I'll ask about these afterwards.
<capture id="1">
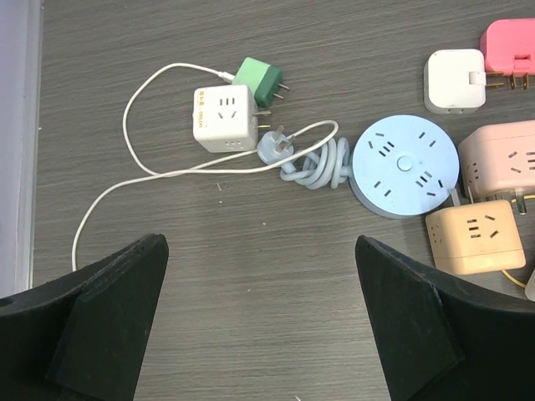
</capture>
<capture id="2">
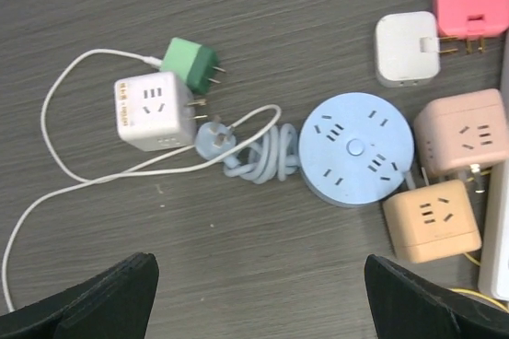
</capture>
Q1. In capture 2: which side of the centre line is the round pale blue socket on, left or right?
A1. right

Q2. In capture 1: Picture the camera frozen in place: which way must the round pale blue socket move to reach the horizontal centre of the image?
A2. left

